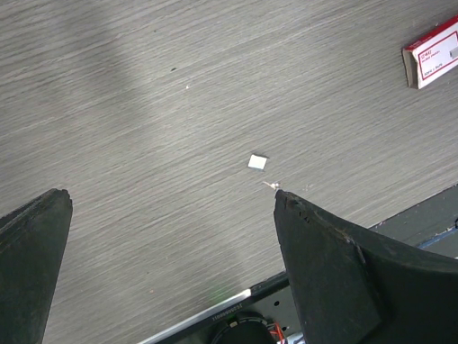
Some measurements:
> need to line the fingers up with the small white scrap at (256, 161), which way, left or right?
I'm going with right.
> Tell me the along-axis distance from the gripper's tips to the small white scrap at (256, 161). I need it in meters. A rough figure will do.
The small white scrap at (256, 161): 0.11 meters.
